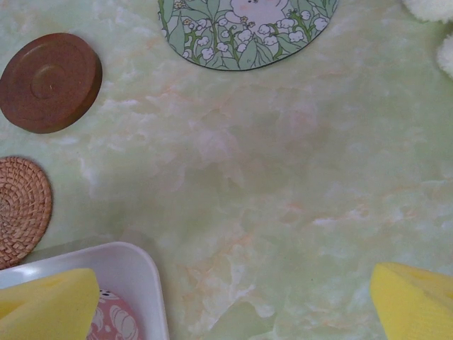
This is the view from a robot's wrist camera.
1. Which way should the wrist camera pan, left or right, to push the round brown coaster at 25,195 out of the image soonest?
right
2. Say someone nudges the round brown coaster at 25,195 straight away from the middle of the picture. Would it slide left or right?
left
